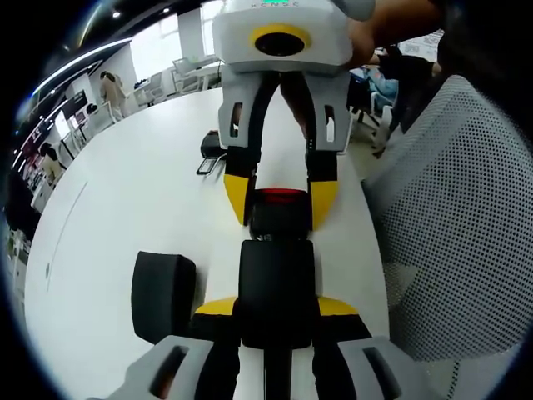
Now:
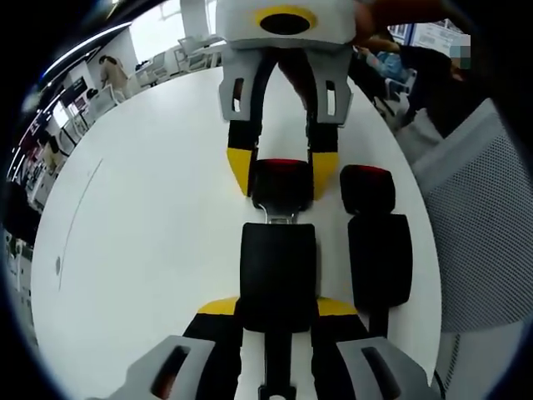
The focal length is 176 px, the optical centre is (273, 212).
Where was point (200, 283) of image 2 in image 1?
hidden
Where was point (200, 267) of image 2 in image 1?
hidden
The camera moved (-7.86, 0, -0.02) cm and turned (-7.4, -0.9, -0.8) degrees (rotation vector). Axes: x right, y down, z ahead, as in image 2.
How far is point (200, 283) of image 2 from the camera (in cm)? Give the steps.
In image 1: hidden, so can't triangulate
Depth by eye ≈ 13.6 cm
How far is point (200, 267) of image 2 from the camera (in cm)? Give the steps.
In image 1: hidden, so can't triangulate
Depth by eye ≈ 14.3 cm
